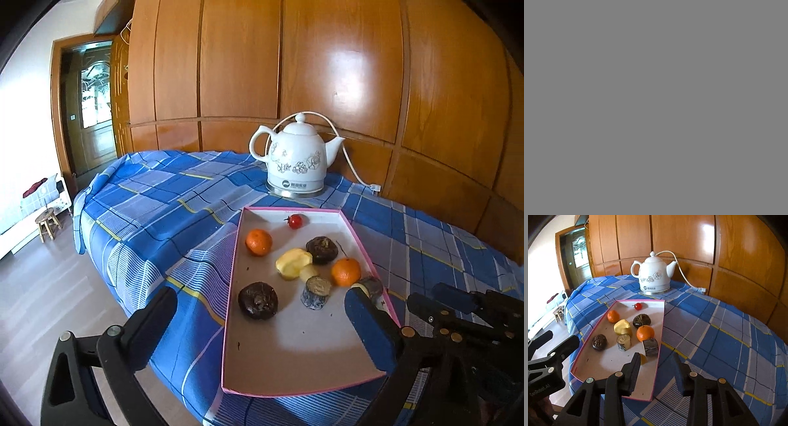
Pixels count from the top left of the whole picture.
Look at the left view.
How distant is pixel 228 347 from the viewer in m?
0.178

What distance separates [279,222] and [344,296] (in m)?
0.185

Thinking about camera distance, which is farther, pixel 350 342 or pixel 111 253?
pixel 111 253

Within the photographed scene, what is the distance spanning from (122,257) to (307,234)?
12.91 inches

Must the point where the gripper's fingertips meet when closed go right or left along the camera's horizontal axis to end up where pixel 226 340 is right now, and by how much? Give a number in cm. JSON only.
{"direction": "left", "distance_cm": 3.3}

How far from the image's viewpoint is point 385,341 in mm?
62

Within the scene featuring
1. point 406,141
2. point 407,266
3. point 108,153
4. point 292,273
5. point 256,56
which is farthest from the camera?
point 108,153

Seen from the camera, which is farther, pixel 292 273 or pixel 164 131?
pixel 164 131

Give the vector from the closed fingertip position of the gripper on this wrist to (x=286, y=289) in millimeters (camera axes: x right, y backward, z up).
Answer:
(33, -119, -44)

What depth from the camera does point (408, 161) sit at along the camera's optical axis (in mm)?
441

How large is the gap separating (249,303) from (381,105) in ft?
1.918

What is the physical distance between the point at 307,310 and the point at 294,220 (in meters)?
0.171

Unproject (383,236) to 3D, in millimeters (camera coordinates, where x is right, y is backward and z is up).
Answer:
(250, -355, -16)

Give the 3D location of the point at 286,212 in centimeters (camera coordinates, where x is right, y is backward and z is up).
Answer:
(4.8, -36.9, 2.9)

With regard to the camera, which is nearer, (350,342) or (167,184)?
(350,342)

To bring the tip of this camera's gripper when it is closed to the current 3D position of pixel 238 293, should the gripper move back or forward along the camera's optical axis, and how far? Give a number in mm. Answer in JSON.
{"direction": "forward", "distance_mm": 91}

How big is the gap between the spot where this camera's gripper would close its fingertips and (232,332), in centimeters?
10.5

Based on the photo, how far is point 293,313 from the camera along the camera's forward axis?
22.0 centimetres

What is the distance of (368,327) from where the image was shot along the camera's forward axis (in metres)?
0.078

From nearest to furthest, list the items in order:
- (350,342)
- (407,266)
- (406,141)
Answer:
(350,342) → (407,266) → (406,141)

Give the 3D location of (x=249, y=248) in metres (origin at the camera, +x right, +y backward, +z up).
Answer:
(-0.015, -0.287, -0.028)

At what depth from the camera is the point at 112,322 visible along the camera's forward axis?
2.199ft

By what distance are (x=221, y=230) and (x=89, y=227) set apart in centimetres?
36.9

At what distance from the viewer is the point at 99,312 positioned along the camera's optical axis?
691mm

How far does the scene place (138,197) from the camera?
472mm

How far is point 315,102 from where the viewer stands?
506 millimetres

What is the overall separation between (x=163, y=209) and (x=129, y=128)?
1.199m
